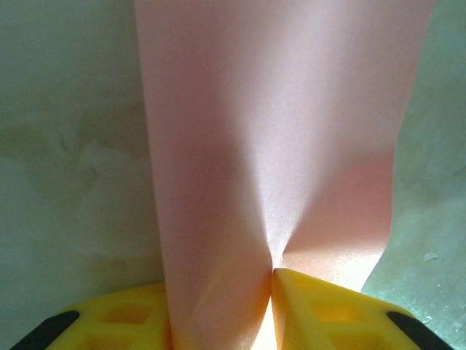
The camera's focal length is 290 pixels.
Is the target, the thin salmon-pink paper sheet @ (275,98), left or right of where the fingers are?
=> right
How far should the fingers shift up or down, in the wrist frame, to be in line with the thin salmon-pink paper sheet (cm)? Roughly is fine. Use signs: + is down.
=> -6
